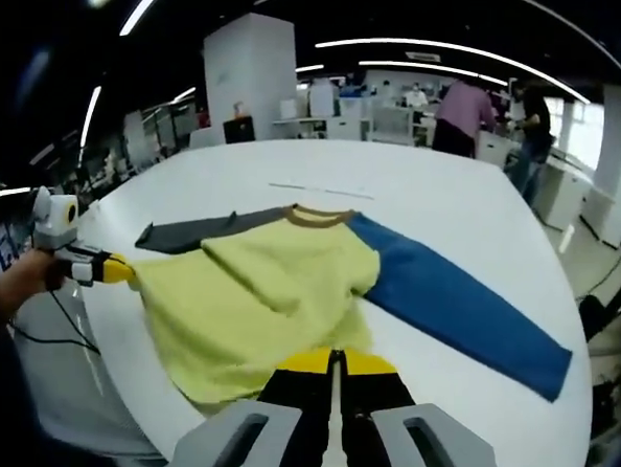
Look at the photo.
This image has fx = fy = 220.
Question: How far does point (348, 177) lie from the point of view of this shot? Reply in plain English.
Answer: It's about 595 millimetres away.

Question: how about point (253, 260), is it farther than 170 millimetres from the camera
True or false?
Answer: True.

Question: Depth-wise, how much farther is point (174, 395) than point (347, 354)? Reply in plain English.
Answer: Point (174, 395) is farther by 74 millimetres.

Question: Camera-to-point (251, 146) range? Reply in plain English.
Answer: It's roughly 1201 millimetres from the lens.

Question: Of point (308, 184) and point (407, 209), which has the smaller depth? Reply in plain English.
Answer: Point (407, 209) is closer.

